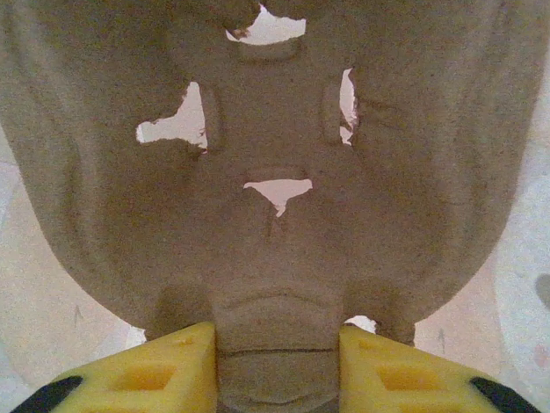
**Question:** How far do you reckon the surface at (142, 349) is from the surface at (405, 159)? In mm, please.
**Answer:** About 85 millimetres.

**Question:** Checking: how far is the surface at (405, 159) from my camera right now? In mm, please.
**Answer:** About 102 millimetres.

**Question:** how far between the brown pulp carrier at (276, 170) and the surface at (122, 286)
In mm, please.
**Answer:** About 67 millimetres.

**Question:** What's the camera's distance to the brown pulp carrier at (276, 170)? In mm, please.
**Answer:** About 132 millimetres.

